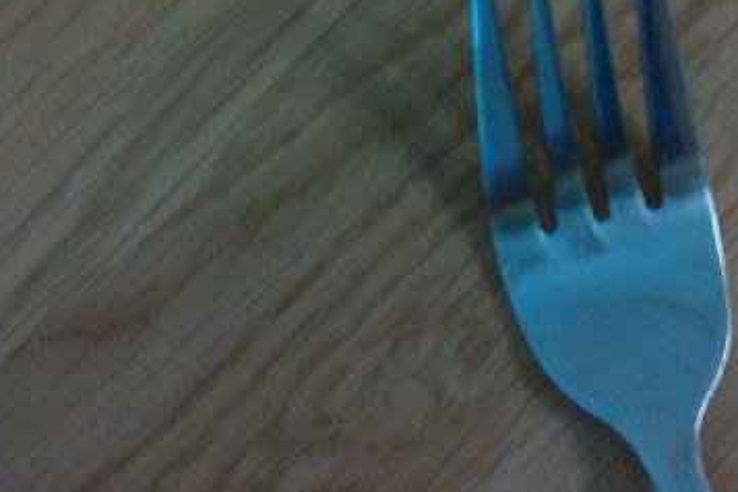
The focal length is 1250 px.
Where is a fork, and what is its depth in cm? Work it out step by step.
Location: (619, 296)
Edge pixels: (512, 299), (720, 254)
Apparent size = √((720 − 512)² + (299 − 254)²) = 213 px
True size ≈ 2.6 cm
Depth = focal length × true size / apparent size = 1250 × 2.6 / 213 = 15.3 cm
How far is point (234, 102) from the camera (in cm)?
16.0
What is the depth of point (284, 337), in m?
0.15
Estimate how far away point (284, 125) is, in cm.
15.9
